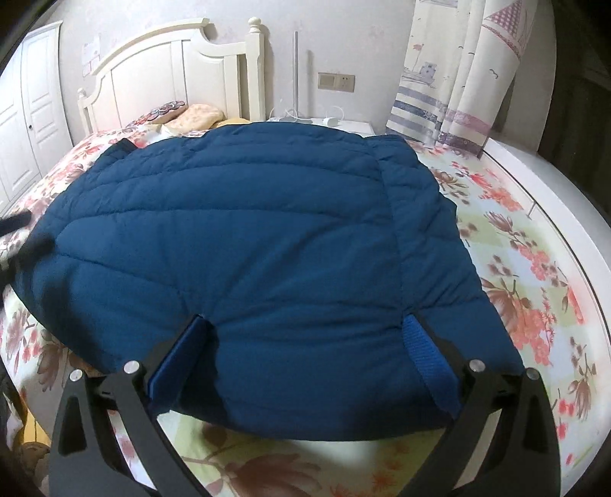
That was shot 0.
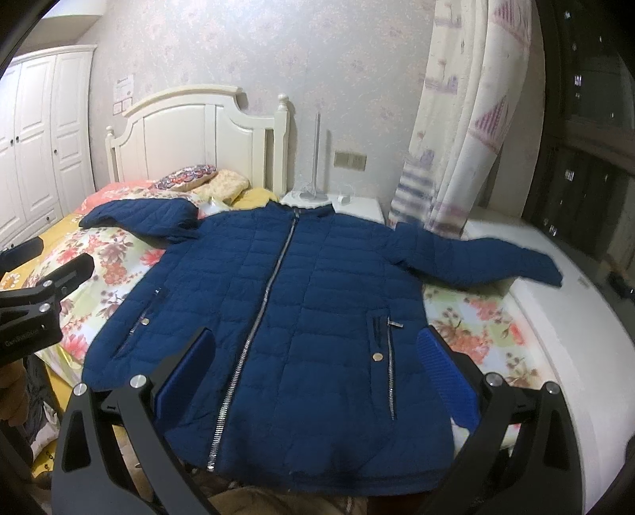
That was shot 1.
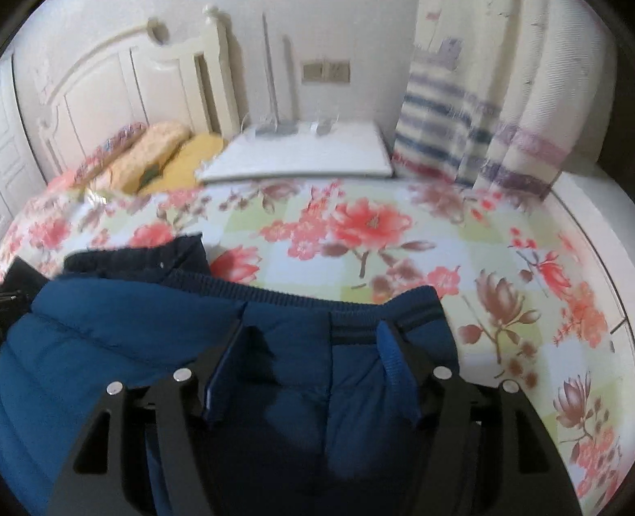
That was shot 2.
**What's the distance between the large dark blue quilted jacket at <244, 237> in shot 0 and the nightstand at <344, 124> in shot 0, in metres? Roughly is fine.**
1.06

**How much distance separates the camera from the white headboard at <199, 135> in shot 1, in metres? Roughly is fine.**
1.26

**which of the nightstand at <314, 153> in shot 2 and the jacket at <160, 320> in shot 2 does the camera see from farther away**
nightstand

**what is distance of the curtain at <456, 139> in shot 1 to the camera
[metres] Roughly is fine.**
0.56

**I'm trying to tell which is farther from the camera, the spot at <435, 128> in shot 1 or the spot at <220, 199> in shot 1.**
spot at <220, 199> in shot 1

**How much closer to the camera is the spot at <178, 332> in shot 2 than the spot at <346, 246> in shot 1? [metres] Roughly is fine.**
0.42

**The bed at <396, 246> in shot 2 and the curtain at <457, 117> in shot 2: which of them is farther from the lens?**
curtain

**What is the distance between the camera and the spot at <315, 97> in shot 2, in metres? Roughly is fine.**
0.81

